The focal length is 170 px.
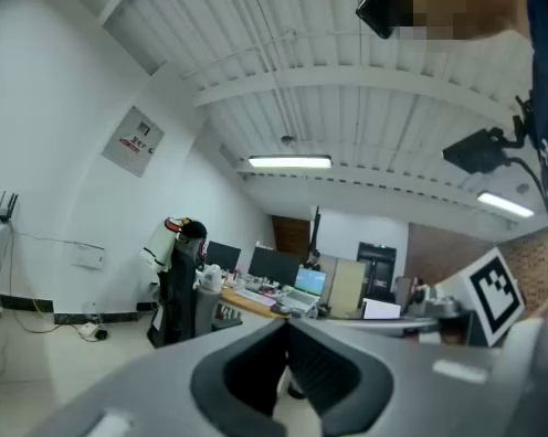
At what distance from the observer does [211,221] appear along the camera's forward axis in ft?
7.553

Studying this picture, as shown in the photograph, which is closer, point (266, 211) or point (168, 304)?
point (168, 304)

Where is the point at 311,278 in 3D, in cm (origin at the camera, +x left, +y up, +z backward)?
(-37.4, -60.4, -157.8)

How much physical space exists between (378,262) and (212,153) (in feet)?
11.461

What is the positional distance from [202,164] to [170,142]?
0.604 metres

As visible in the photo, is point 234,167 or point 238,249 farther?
point 234,167

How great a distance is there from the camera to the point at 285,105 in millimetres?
1804

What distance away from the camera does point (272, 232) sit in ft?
13.034

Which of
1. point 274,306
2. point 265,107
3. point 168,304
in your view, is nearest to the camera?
point 168,304

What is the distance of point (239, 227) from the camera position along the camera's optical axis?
9.504 ft

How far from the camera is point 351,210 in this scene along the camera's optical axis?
2.798 metres

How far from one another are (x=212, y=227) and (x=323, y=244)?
223.1cm

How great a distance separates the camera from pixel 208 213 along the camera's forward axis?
2242 millimetres

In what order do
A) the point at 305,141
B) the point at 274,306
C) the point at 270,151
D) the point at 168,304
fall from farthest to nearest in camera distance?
the point at 270,151
the point at 305,141
the point at 274,306
the point at 168,304

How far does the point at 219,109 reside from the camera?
1.992m

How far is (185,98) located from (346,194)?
9.093 feet

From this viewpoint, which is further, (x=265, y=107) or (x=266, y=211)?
(x=266, y=211)

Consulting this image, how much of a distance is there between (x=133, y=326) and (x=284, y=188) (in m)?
3.092

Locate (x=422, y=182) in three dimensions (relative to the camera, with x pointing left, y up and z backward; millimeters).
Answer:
(-2392, 648, -2155)

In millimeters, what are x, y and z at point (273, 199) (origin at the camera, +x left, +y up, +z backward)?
(10, 379, -3237)

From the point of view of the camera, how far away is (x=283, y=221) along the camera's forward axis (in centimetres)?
379.7

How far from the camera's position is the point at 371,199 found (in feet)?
8.934

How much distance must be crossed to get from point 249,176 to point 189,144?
1.433 m
